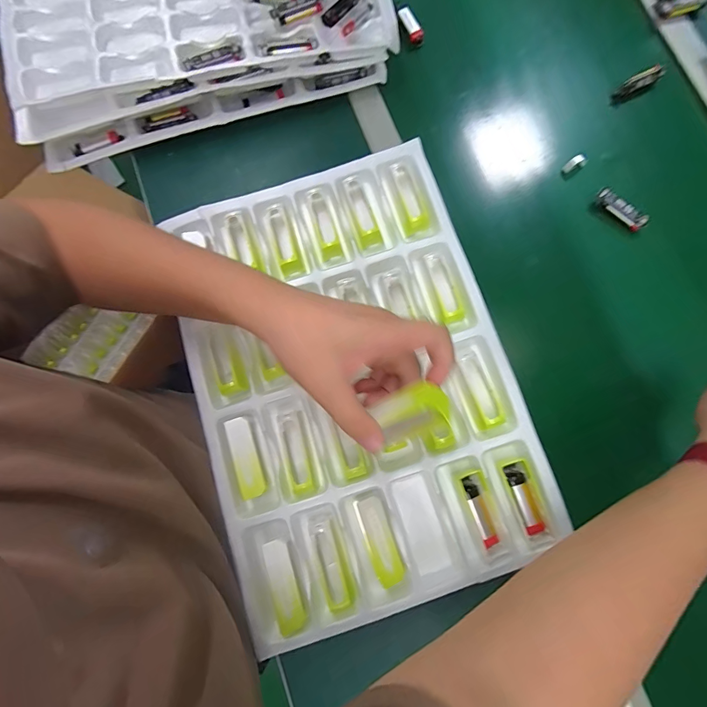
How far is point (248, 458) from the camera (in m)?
0.36
